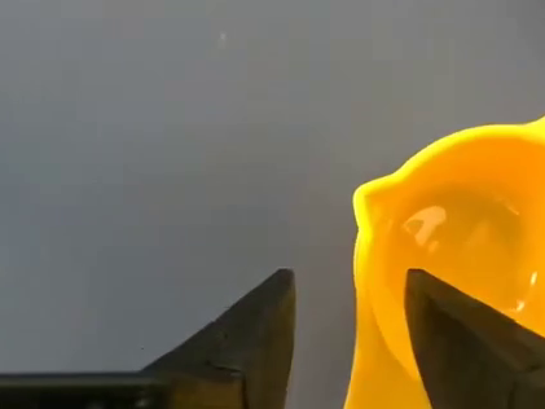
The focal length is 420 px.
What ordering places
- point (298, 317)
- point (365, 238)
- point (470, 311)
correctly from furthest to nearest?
point (298, 317) → point (365, 238) → point (470, 311)

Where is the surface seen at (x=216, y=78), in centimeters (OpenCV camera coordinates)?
(-1.8, -4.2, 14.2)

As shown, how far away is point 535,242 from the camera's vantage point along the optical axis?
116mm

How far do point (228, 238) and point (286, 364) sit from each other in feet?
0.182

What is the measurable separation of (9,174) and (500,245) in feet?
0.514

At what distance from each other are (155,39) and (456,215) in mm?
112

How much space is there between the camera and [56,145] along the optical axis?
0.467ft

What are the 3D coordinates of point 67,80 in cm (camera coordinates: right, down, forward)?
(-6.6, -4.0, 14.4)

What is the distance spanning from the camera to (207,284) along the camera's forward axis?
138 mm

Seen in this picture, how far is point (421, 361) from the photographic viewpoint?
0.090 m

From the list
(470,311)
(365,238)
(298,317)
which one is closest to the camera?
(470,311)

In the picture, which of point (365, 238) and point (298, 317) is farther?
point (298, 317)

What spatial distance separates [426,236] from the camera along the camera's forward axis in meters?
0.123

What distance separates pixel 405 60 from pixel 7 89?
0.132 metres

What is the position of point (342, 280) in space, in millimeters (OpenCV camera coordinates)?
(23, 25, 137)

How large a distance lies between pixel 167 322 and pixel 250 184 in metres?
0.052

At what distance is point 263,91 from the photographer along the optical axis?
0.141 meters

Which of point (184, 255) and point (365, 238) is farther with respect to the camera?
point (184, 255)

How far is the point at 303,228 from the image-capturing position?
0.138 m

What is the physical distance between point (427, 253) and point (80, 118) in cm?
11.8

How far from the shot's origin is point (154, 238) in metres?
0.139

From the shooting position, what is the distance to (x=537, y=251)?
11.6cm
